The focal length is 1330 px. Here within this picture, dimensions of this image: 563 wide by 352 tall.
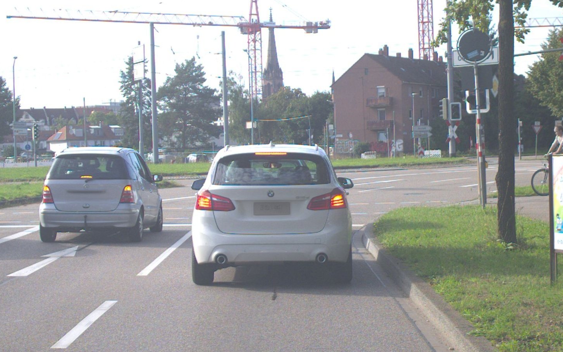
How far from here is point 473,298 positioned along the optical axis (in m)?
12.0

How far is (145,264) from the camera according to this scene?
17684 mm

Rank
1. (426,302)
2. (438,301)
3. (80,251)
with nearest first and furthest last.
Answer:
(438,301)
(426,302)
(80,251)

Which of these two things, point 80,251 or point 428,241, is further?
point 80,251

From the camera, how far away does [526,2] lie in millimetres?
18109

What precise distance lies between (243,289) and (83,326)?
3269mm

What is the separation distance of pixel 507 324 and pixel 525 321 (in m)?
0.14

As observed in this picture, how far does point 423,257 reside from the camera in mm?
15861

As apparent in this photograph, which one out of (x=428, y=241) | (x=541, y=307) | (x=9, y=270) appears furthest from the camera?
(x=428, y=241)

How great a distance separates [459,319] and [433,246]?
694cm

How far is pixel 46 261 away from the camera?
1825 centimetres

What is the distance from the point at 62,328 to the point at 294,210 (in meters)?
3.70

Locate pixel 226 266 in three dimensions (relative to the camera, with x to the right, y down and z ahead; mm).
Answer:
(-611, 1000, 14770)

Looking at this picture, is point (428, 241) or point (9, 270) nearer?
point (9, 270)

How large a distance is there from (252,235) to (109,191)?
7.62 metres

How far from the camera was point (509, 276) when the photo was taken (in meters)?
13.7

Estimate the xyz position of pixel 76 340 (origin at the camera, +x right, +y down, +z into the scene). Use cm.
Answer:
(-164, 130, 1066)

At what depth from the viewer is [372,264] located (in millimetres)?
17663

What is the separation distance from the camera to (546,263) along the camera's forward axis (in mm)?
14806

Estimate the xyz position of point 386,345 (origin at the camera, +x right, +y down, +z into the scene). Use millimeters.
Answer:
(823, 1317, 10430)

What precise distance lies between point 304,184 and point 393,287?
1.48 metres

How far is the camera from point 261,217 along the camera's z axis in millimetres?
14281
